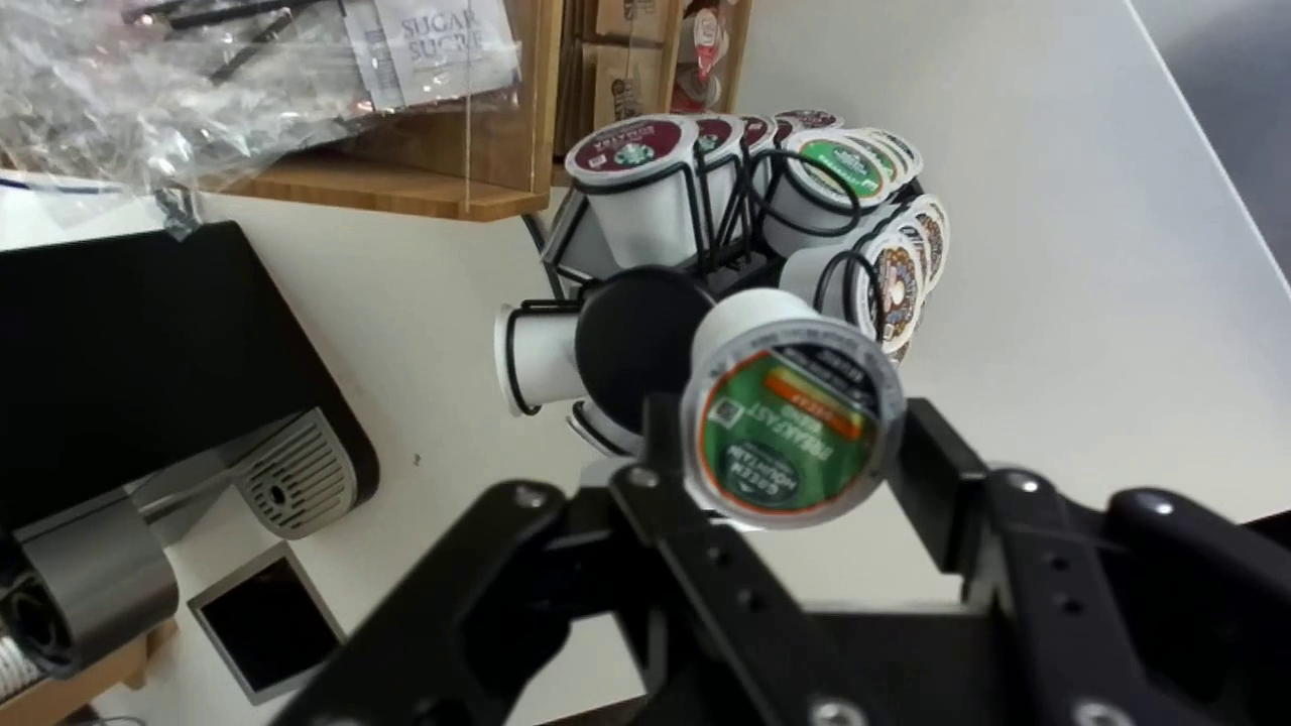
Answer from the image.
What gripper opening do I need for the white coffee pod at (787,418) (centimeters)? 4.8 cm
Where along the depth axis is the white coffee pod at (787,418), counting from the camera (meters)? 0.160 m
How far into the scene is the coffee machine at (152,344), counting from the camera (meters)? 0.671 m
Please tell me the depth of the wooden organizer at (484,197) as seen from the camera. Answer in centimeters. 33.5 cm
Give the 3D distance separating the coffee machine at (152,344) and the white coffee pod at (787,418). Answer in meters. 0.702 m
